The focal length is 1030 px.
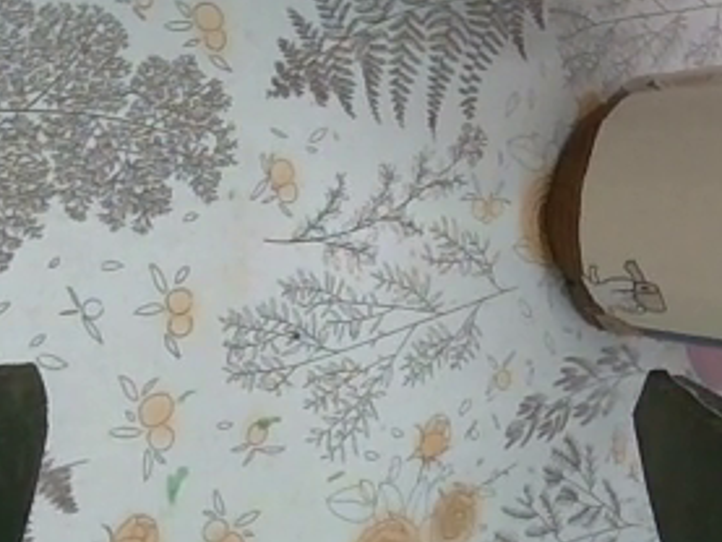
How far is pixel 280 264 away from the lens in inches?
14.52

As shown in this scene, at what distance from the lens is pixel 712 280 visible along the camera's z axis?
1.345 feet

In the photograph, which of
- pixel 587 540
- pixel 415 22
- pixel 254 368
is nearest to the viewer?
pixel 254 368

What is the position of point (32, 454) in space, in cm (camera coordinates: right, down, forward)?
(-4.7, 2.6, 14.6)

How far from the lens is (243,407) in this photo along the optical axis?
1.187ft

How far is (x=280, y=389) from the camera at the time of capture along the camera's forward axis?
37.2 centimetres

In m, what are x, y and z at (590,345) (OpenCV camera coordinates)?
(0.111, 0.036, 0.494)

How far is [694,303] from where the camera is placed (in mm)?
422

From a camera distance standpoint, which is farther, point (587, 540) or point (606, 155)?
point (587, 540)

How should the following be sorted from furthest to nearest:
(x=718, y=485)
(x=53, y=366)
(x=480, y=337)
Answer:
(x=480, y=337)
(x=53, y=366)
(x=718, y=485)

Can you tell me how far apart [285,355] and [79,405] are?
81 millimetres

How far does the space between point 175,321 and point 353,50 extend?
0.124 m

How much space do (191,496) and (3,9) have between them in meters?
0.169

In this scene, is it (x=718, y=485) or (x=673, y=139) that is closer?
(x=718, y=485)

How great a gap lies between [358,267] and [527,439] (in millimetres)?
131

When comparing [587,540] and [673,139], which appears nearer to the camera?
[673,139]

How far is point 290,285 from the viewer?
0.373 m

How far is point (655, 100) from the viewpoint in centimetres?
45.2

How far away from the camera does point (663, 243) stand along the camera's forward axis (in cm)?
42.0

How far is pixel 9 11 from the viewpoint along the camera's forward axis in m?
0.299

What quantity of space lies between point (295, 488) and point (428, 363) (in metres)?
0.079

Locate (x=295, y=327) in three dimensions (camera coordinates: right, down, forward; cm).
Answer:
(-2.4, 2.0, 37.5)

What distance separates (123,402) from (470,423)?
0.167m
